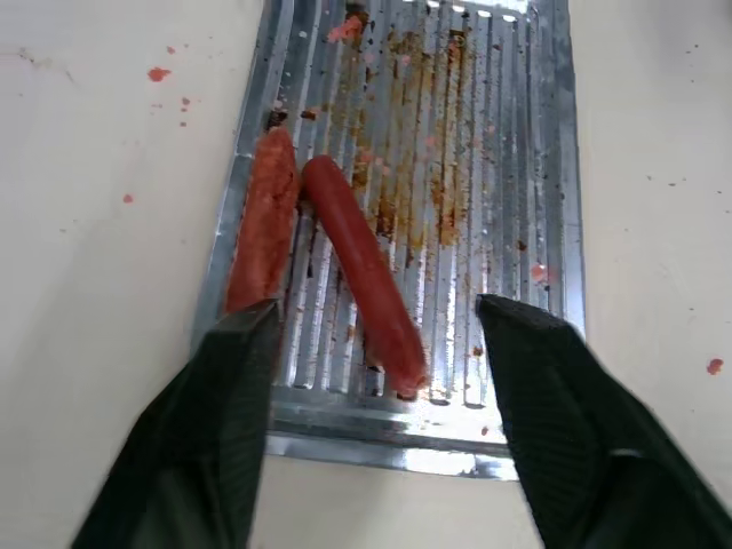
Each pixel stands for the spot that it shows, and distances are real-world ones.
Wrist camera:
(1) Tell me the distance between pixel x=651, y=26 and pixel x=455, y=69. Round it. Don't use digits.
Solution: Twelve centimetres.
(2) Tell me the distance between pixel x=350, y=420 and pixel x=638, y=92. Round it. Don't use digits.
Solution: Twenty-three centimetres.
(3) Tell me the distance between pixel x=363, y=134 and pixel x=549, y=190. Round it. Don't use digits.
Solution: Nine centimetres.
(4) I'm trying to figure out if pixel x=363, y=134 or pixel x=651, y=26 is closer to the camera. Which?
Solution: Pixel x=363, y=134.
